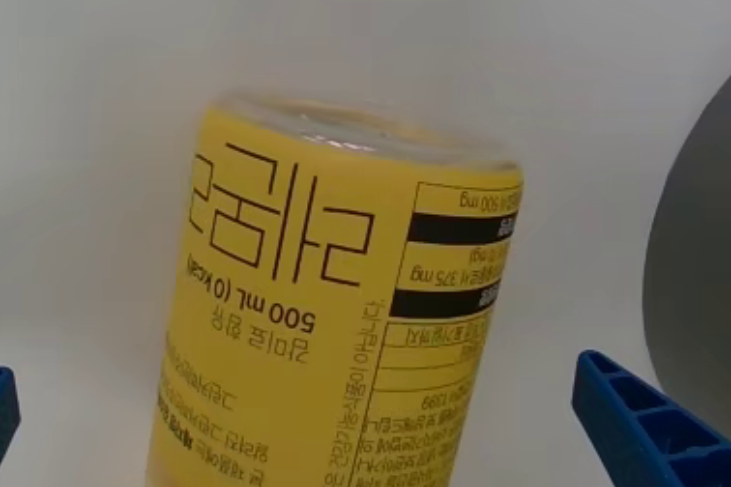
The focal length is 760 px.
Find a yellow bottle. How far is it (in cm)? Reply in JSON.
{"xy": [327, 449], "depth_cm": 12.9}
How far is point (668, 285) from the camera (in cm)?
21.1
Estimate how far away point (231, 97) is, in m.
0.17
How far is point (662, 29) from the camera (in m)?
0.20
